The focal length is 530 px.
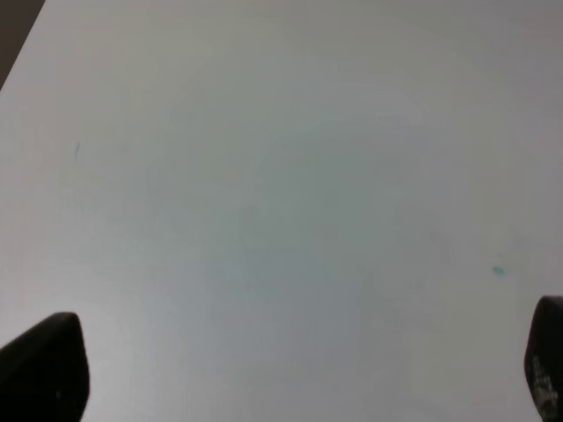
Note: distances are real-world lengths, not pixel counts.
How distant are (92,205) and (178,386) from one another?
149 mm

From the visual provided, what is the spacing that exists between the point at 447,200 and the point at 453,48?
7.12 inches

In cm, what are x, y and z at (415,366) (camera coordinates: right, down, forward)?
(9.0, 10.5, 35.7)

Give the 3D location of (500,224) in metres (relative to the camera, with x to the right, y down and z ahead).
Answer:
(0.174, 0.013, 0.425)

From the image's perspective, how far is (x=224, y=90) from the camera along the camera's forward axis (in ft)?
1.544

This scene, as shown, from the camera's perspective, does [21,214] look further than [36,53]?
No

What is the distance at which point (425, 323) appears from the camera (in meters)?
0.375

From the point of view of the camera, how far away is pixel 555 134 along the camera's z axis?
0.480 meters

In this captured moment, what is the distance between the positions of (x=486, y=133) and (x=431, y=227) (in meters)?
0.118

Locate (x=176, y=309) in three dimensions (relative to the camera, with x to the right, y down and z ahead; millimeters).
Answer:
(-70, 68, 362)

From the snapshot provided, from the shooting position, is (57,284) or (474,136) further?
(474,136)

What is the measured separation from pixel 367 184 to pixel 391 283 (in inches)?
3.41

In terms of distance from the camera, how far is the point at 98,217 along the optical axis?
0.393 meters

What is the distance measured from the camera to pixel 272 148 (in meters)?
0.442

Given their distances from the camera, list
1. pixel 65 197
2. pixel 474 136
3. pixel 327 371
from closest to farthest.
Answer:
pixel 327 371 < pixel 65 197 < pixel 474 136

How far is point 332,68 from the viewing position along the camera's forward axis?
1.634ft

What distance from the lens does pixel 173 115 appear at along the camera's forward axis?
0.450 metres

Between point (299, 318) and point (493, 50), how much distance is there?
1.132ft

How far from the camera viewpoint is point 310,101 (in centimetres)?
47.3

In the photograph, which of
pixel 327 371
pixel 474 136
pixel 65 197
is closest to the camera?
pixel 327 371

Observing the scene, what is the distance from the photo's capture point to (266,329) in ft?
1.181

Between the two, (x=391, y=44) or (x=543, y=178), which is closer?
(x=543, y=178)

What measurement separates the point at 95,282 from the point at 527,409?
0.297 meters
